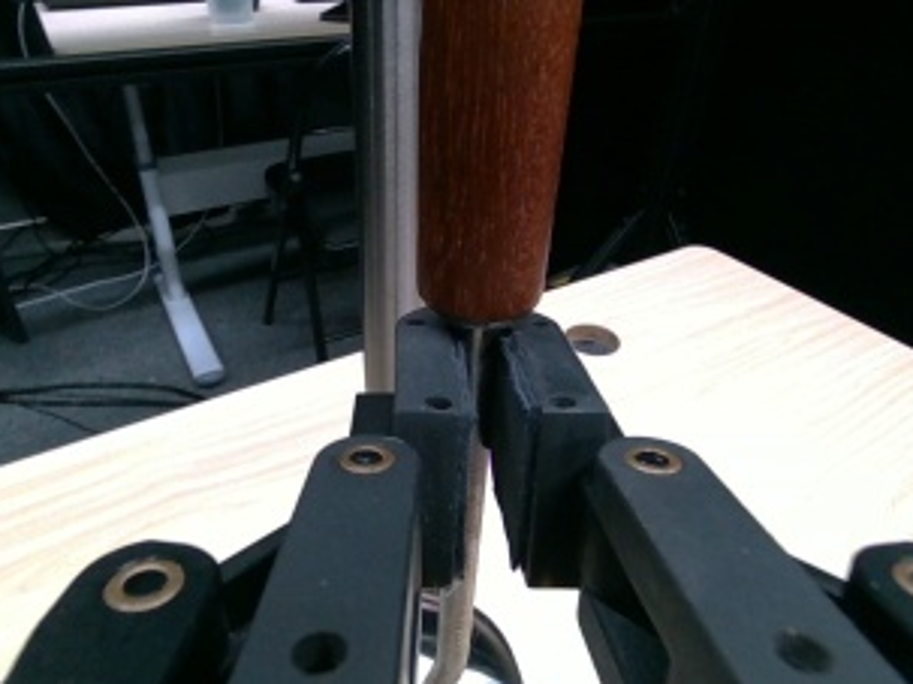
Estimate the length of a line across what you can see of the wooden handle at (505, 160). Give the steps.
Real span ~ 2.0 cm
Edges: (418, 159), (560, 161)
Apparent span = sqrt((560 - 418)**2 + (161 - 159)**2) = 142 px
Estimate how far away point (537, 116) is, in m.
0.086
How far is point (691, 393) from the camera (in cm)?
53.9
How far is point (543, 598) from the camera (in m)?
0.383
